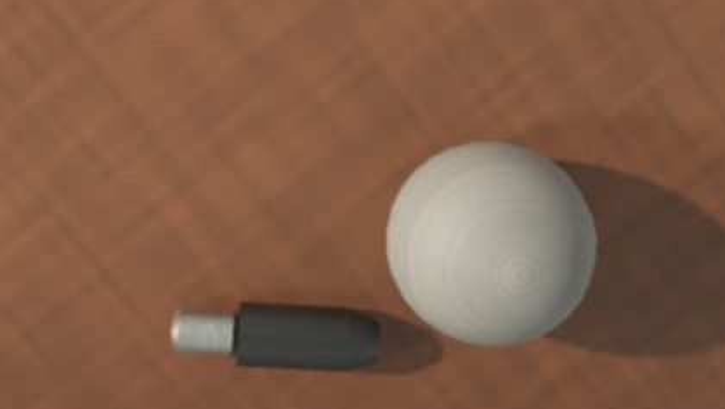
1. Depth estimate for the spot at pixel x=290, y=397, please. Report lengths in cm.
roughly 20.5 centimetres
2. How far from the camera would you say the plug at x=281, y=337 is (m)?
roughly 0.187 metres
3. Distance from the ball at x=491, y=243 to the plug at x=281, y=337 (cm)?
roughly 5.1 centimetres
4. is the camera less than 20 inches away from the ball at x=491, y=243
yes
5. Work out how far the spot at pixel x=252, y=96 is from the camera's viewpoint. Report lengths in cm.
roughly 18.6 centimetres
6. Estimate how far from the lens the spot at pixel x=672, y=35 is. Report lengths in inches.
roughly 7.8 inches
